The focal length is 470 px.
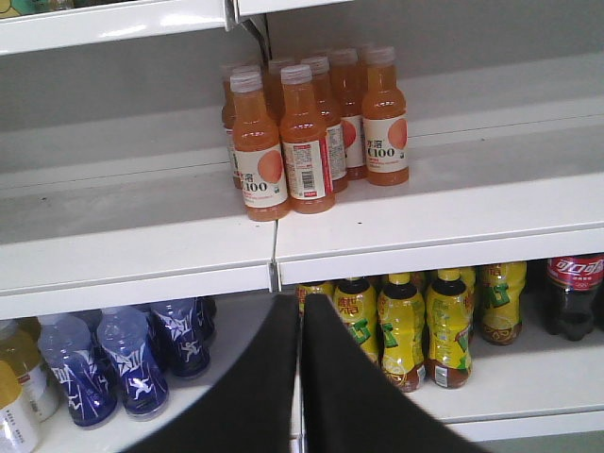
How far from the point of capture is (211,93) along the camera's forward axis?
2.677ft

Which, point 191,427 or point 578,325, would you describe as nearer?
point 191,427

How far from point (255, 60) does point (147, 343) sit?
477 millimetres

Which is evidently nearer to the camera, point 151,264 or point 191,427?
point 191,427

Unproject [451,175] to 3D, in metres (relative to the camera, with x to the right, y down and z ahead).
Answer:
(0.231, -0.056, 0.719)

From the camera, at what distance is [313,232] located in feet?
2.00

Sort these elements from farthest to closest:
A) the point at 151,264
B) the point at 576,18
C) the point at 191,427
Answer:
the point at 576,18 > the point at 151,264 > the point at 191,427

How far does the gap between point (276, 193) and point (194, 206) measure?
0.544 feet

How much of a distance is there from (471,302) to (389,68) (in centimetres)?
35.5

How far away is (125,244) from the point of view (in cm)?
65.0

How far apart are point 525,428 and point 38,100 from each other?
3.059ft

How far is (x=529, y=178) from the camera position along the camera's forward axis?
67.0cm

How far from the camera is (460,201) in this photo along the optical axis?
63.5 cm

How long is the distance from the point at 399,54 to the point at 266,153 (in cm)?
33.0

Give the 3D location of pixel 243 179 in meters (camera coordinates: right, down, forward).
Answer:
(-0.077, -0.044, 0.641)

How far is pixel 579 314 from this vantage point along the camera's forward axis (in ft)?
2.46

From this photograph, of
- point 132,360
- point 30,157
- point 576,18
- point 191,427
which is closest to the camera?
point 191,427

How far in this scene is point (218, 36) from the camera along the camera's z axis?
0.78 meters

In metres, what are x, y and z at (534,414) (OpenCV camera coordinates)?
(0.332, 0.289, 0.669)

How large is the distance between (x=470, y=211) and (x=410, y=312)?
0.560ft

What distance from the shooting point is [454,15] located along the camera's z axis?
758mm

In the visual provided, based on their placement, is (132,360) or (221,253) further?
(132,360)

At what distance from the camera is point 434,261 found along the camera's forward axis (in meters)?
0.55
